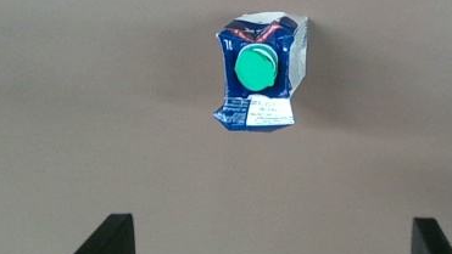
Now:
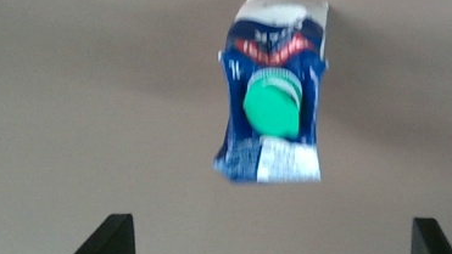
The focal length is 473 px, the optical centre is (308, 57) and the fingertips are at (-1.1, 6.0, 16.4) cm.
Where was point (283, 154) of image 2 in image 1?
[266, 106]
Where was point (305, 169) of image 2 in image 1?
[282, 115]
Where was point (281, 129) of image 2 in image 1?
[263, 84]
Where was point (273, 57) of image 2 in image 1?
[257, 39]
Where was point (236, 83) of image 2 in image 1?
[229, 53]
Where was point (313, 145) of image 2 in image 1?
[288, 98]
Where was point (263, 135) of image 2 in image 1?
[251, 93]
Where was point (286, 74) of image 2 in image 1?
[266, 47]
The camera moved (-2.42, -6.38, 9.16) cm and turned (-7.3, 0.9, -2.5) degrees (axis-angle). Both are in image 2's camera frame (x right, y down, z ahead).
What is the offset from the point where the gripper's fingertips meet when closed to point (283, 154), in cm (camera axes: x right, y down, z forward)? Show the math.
In image 1: (266, 106)
Lens distortion: small
With the camera's turn undone = (266, 106) rotated by (7.3, -0.9, 2.5) degrees = (258, 44)
Shift in y = 44 - 154 = -110 px
Pixels from centre = 44 - 57 = -13 px
Depth = (focal length * move down - pixels from centre * move ahead) / shift = (473 * (-6.38) - (-13) * 9.16) / (-110) = (-3017.74 - (-119.08)) / (-110) = -2898.66 / (-110) = 26.4 cm
Right of the camera = (x - centre x) * depth / focal length = (283 - 308) * 26.4 / 473 = -1.4 cm
Down from the camera = (y - centre y) * depth / focal length = (154 - 57) * 26.4 / 473 = 5.4 cm
From the fingertips = (right, down, depth) - fingertips = (-1.4, 5.4, 26.4) - (-1.1, 6.0, 16.4) = (-0.3, -0.6, 10.0) cm
Between the fingers? no
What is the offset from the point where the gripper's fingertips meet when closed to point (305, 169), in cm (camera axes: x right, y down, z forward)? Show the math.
In image 1: (282, 115)
Lens distortion: small
With the camera's turn undone = (282, 115) rotated by (7.3, -0.9, 2.5) degrees = (274, 53)
Shift in y = 53 - 169 = -116 px
Pixels from centre = 53 - 57 = -4 px
Depth = (focal length * move down - pixels from centre * move ahead) / shift = (473 * (-6.38) - (-4) * 9.16) / (-116) = (-3017.74 - (-36.64)) / (-116) = -2981.1 / (-116) = 25.7 cm
Right of the camera = (x - centre x) * depth / focal length = (305 - 308) * 25.7 / 473 = -0.2 cm
Down from the camera = (y - centre y) * depth / focal length = (169 - 57) * 25.7 / 473 = 6.1 cm
From the fingertips = (right, down, depth) - fingertips = (-0.2, 6.1, 25.7) - (-1.1, 6.0, 16.4) = (0.9, 0.1, 9.3) cm
Between the fingers? no
